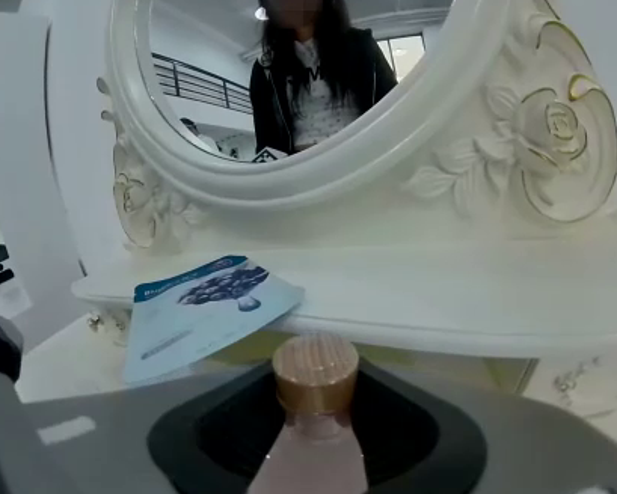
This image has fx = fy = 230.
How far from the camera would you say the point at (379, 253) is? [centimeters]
Roughly 19.3 centimeters.
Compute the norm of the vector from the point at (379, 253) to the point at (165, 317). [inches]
That's roughly 6.9 inches.
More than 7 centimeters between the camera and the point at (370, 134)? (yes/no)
Yes
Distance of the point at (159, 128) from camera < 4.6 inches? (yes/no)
No
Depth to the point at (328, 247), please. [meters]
Estimated at 0.225 meters.
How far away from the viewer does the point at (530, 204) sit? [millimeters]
Around 137 millimeters.
